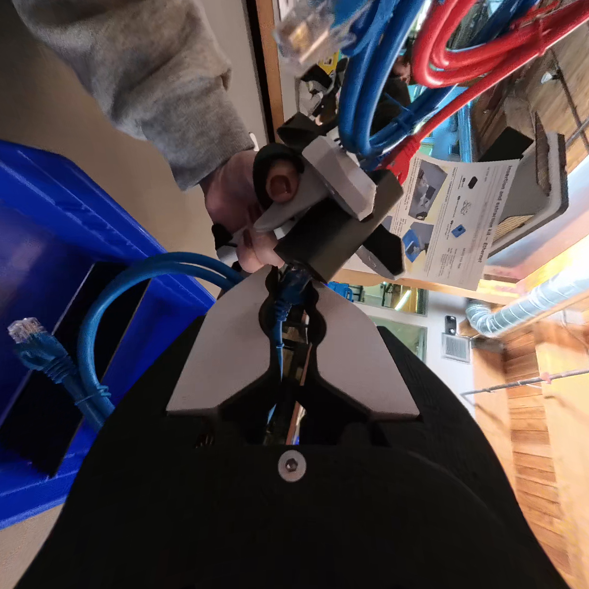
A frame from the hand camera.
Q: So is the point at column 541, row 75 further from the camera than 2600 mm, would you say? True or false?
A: true
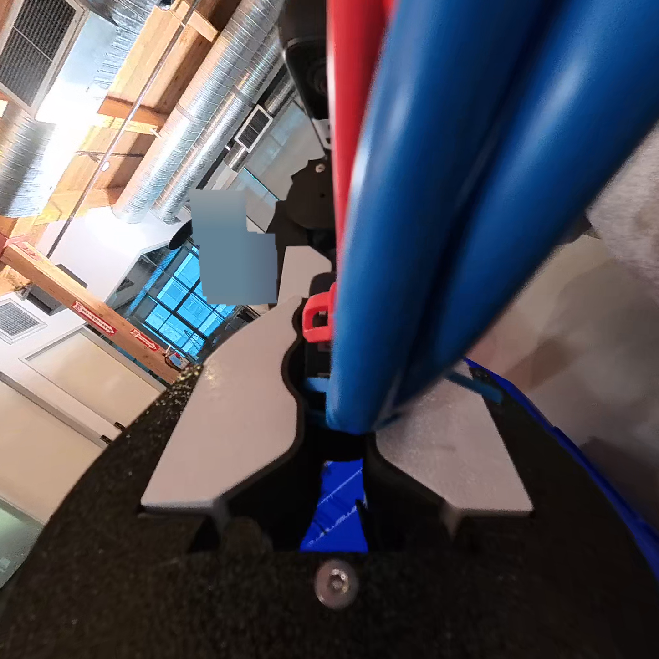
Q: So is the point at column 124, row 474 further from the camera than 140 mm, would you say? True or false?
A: false
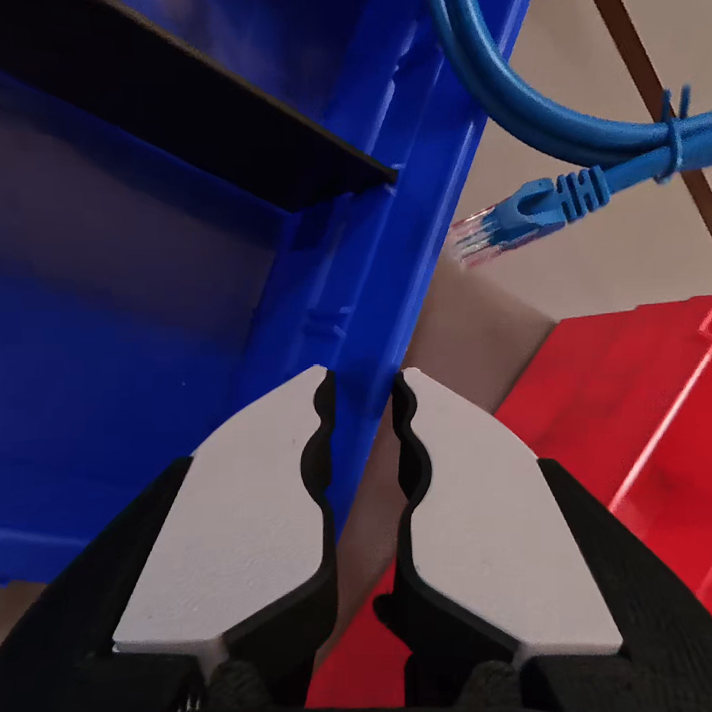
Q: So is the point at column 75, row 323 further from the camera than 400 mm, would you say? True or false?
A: false
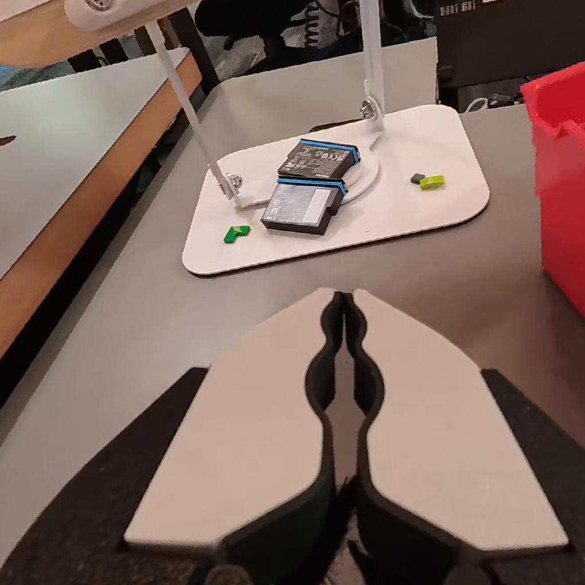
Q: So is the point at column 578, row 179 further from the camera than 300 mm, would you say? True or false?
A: false
